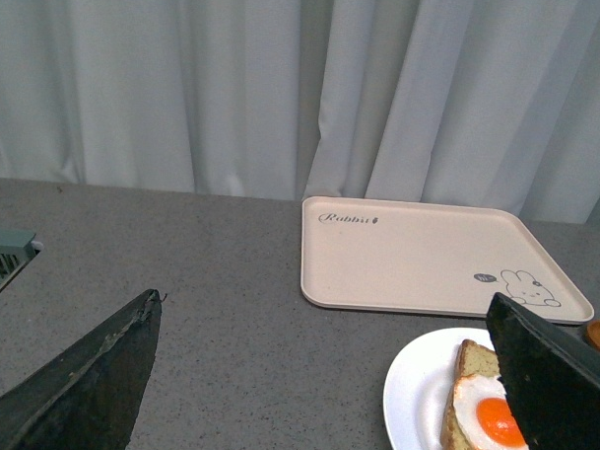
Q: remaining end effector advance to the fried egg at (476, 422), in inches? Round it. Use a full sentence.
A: Depth-wise, along the approach, the fried egg at (476, 422) lies in front of the fingers by 5 in.
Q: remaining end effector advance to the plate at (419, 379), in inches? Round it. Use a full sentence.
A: Depth-wise, along the approach, the plate at (419, 379) lies in front of the fingers by 7 in.
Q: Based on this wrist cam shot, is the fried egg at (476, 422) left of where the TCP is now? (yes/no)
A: no
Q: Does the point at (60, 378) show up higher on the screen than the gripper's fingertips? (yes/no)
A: No.
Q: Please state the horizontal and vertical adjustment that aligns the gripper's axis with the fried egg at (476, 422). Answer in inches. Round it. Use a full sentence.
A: In gripper coordinates, pointing the fingers straight at the fried egg at (476, 422) calls for a shift of 6 in to the right and 10 in down.
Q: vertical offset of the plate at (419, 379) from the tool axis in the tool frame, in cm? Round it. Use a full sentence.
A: For the arm to point straight at the plate at (419, 379), its up/down shift in the gripper frame is 25 cm down.
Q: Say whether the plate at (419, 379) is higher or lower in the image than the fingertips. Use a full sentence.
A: In the image, the plate at (419, 379) appears lower than the fingertips.
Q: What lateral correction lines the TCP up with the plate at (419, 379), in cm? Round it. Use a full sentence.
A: The sideways correction needed to align the end effector with the plate at (419, 379) is 12 cm to the right.
